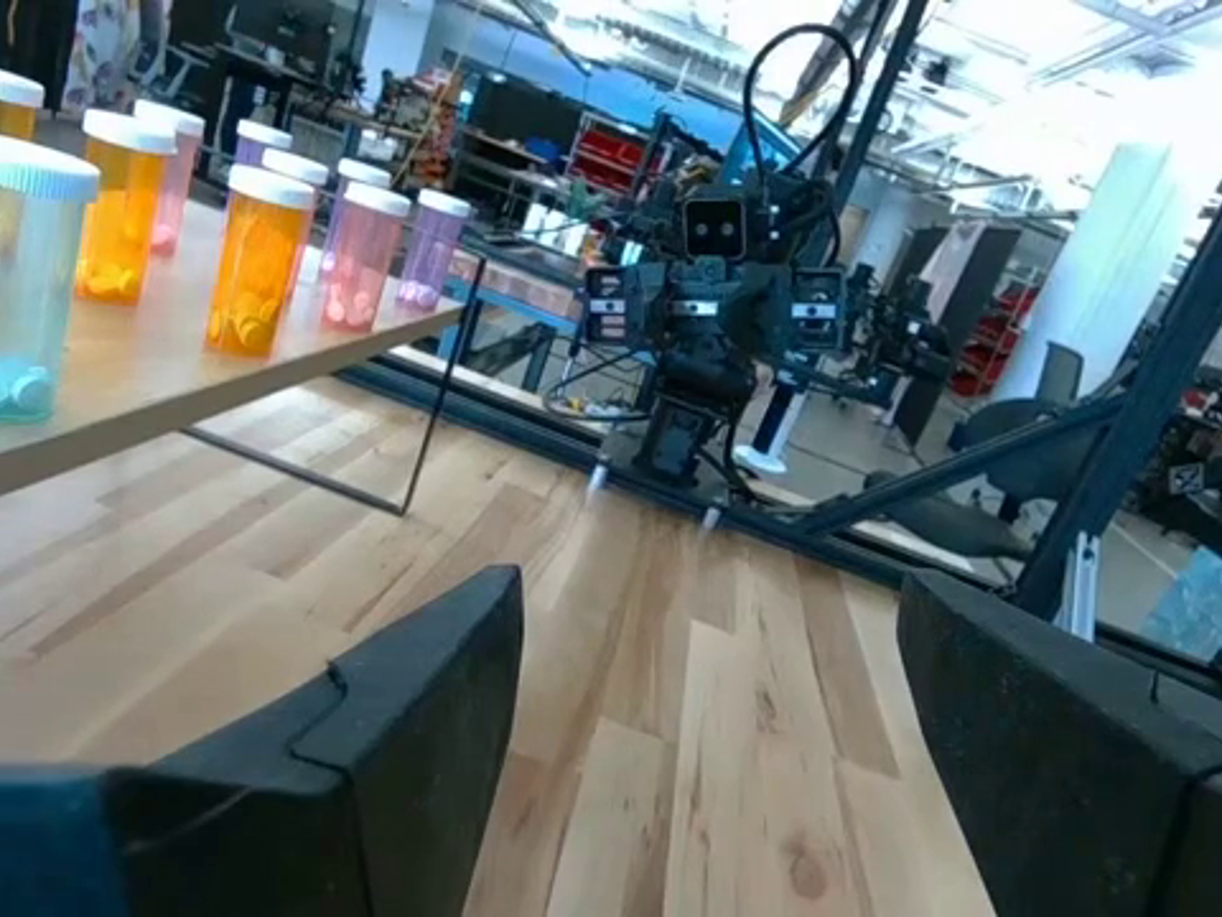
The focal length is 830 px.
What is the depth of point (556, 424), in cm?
79.9
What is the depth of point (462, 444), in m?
0.713
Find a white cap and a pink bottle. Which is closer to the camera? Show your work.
White cap: at (11, 164), depth ~ 17.9 cm
Pink bottle: at (372, 207), depth ~ 35.9 cm
Compare the depths: 17.9 < 35.9
Closer: white cap
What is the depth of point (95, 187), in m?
0.194
